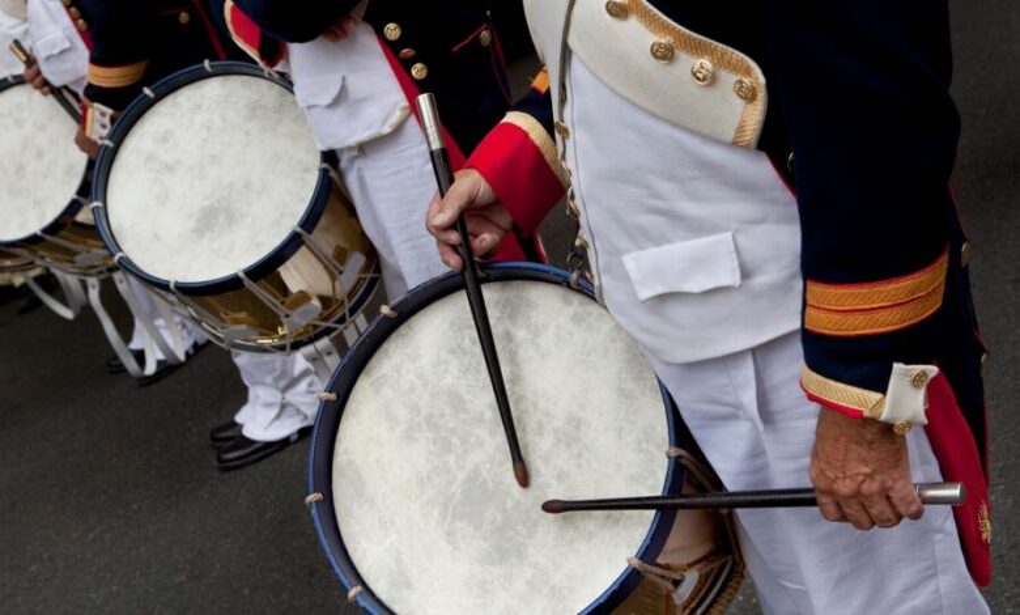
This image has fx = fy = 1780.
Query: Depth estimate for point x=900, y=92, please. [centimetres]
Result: 146.0 centimetres.
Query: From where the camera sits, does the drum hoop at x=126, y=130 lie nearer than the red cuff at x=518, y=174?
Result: No.
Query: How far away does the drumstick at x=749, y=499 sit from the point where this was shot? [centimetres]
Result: 166.1 centimetres.
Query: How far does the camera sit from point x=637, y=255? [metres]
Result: 1.675 metres.
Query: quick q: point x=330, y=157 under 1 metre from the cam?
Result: No.
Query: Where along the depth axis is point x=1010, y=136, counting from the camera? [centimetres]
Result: 334.7 centimetres.
